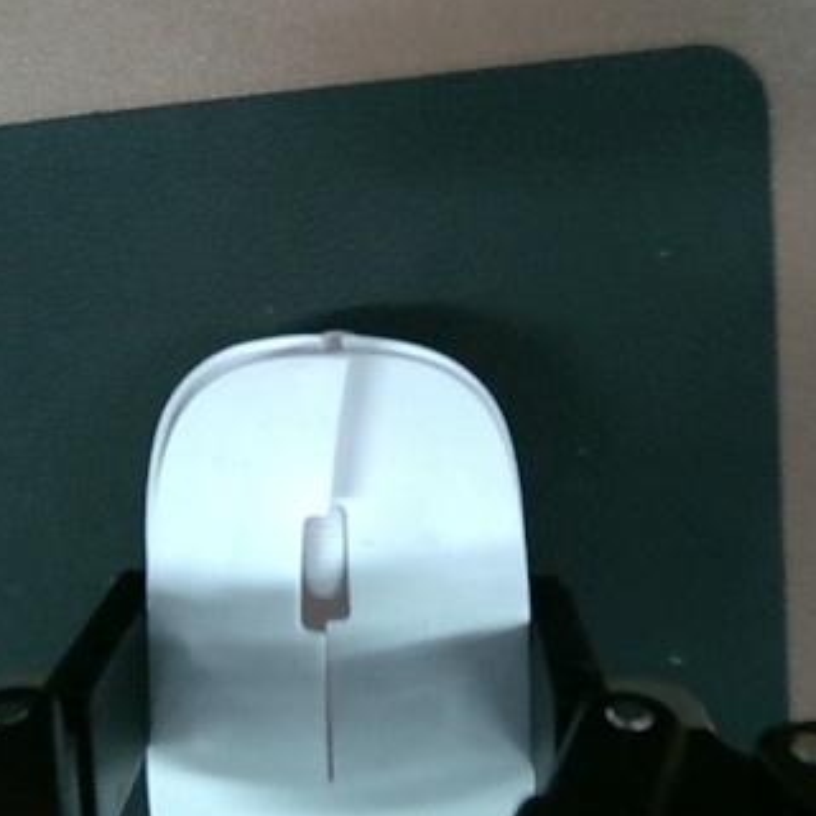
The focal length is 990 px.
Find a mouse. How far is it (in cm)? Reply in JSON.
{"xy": [335, 605], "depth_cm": 13.5}
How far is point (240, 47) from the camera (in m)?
0.16
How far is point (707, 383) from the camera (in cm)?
16.8
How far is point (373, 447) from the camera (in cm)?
13.7
